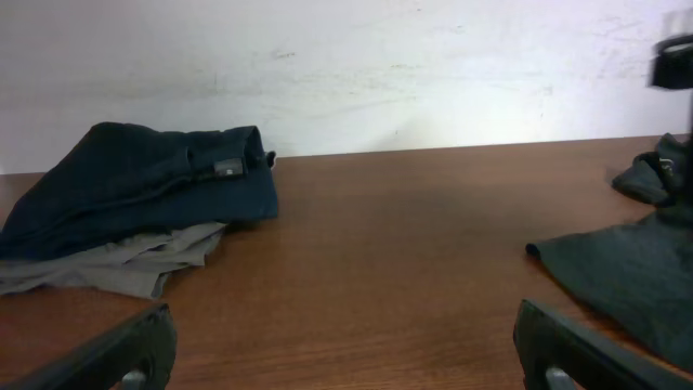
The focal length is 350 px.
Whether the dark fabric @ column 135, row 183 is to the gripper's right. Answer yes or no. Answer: No
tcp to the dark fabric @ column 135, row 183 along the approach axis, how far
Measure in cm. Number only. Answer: 26.2
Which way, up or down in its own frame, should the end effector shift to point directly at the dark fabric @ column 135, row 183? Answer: down
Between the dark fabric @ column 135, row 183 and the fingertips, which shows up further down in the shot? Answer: The fingertips
